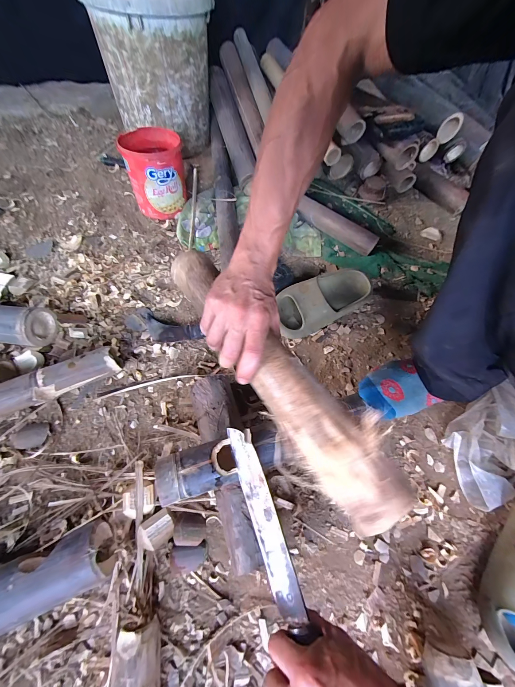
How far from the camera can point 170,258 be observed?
0.631 m

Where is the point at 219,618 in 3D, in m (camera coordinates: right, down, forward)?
(-0.050, 0.366, 0.351)

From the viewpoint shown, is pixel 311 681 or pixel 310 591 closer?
pixel 311 681

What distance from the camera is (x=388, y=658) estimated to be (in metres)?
0.344

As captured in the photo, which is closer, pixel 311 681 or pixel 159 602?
pixel 311 681

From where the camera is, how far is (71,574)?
317 millimetres

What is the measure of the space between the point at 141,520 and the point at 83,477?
125mm

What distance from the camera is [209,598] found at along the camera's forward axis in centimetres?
35.9

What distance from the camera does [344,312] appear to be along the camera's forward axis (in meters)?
0.561

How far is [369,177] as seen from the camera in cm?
77.4

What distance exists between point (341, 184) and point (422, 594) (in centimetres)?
97.1

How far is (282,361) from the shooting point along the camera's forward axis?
29.2cm

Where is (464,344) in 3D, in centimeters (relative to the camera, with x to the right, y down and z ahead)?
(24.5, 0.1, 31.1)

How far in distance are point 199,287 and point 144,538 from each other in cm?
35.4

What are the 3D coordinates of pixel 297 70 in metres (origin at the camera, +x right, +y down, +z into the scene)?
(0.037, -0.252, 0.243)

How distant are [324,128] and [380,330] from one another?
0.418 meters

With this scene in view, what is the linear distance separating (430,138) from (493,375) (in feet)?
2.503

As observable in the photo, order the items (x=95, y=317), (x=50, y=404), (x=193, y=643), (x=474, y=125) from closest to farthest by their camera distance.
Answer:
(x=193, y=643) → (x=50, y=404) → (x=95, y=317) → (x=474, y=125)

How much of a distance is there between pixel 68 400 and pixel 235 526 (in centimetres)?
37.0

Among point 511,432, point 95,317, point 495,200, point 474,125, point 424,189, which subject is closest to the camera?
point 495,200

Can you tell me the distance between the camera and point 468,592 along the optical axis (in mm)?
381

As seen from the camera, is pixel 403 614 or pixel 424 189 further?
pixel 424 189

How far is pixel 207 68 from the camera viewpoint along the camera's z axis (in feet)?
2.317
